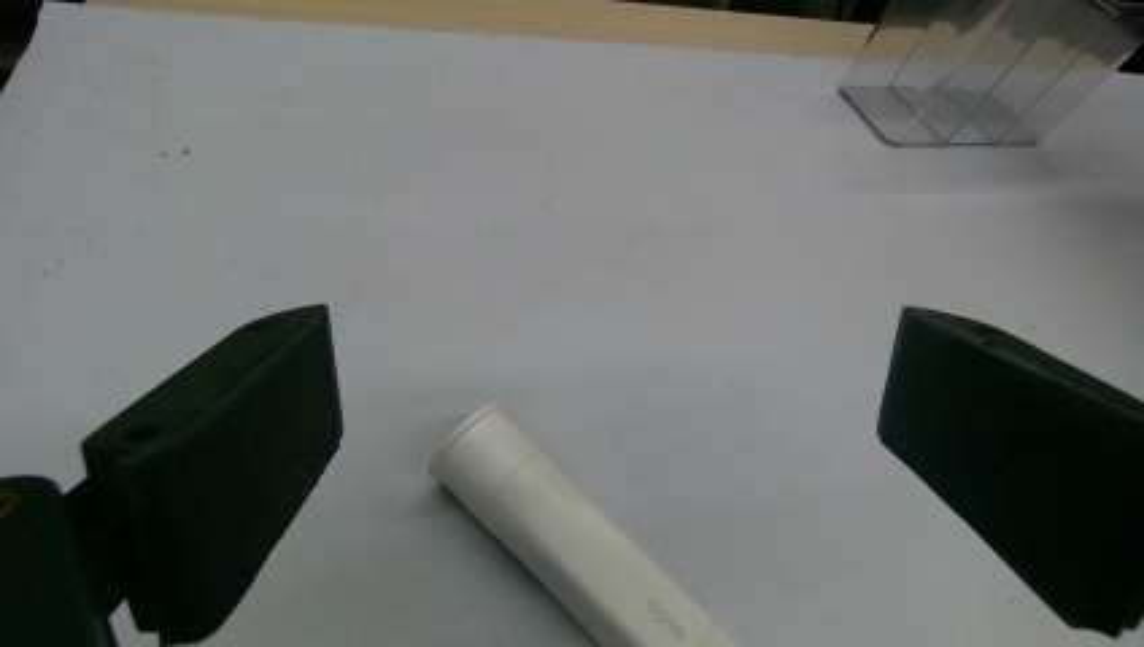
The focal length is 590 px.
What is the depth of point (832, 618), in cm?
16.9
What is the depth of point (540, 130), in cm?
27.8
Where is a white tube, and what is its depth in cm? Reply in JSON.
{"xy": [565, 540], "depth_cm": 14.5}
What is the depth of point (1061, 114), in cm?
35.5
